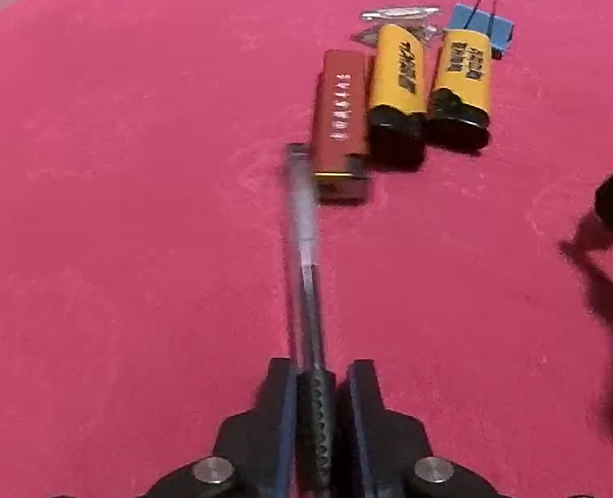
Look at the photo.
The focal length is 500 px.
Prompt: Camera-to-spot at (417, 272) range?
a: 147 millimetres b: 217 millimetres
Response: a

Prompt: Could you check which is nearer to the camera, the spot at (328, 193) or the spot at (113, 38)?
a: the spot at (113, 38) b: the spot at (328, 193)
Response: b

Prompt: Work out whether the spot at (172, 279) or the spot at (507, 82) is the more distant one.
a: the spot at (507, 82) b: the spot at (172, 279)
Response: a

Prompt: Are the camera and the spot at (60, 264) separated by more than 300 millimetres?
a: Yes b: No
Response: b

